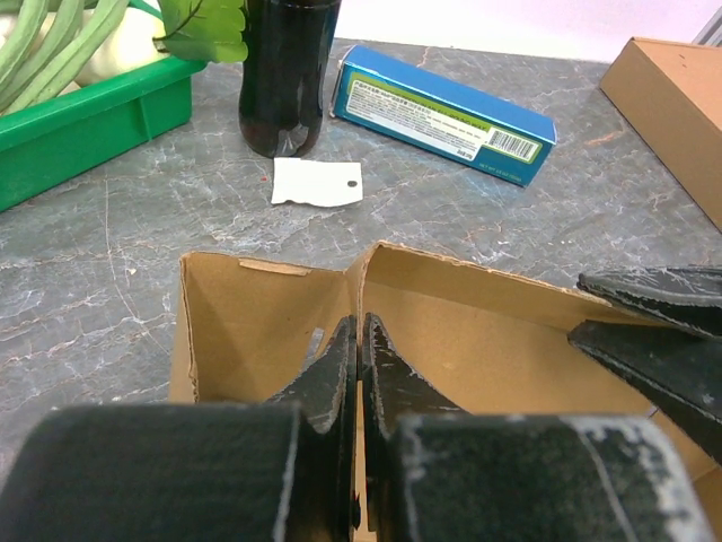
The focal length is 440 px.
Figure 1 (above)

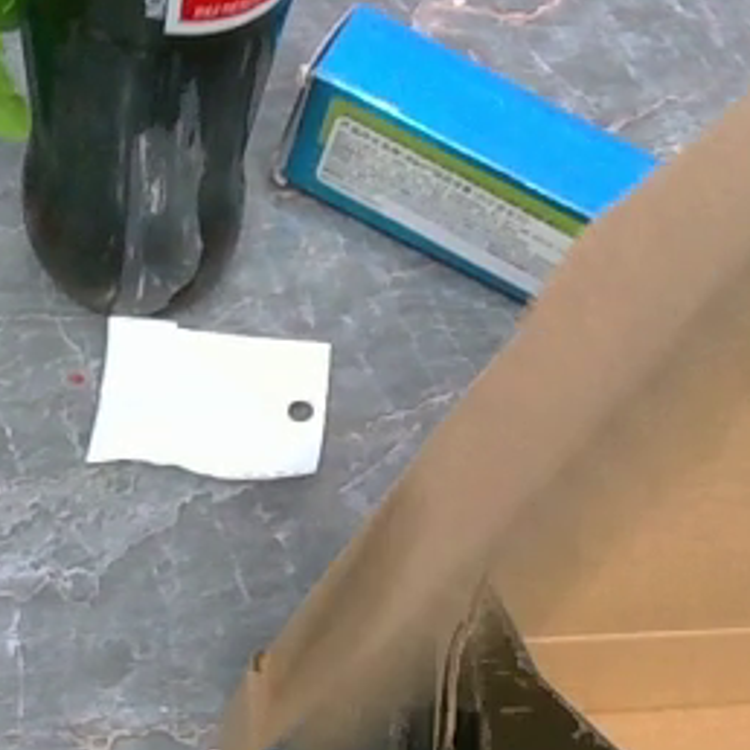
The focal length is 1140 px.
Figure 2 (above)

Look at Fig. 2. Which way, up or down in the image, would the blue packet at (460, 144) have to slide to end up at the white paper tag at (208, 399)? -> Down
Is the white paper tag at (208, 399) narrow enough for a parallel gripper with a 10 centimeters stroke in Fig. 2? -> Yes
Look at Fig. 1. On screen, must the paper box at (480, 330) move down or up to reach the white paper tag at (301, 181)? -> Up
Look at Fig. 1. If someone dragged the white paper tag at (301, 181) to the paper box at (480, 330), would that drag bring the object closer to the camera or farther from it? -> Closer
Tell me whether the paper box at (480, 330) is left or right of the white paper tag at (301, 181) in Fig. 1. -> Right
